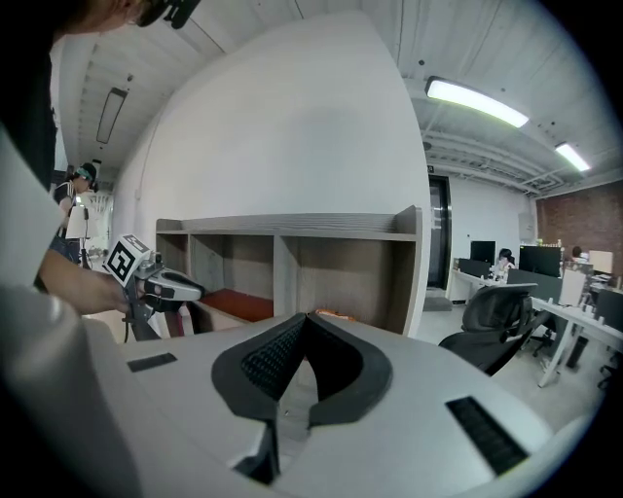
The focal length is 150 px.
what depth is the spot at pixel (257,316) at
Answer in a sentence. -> The spot at pixel (257,316) lies at roughly 13.4 inches from the camera.
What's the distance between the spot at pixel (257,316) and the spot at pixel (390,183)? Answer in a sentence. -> The Euclidean distance from the spot at pixel (257,316) to the spot at pixel (390,183) measures 19.0 inches.
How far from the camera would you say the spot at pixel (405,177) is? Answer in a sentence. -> The scene depth at the spot at pixel (405,177) is 12.7 inches.
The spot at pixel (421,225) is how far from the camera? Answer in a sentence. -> The scene depth at the spot at pixel (421,225) is 8.2 inches.
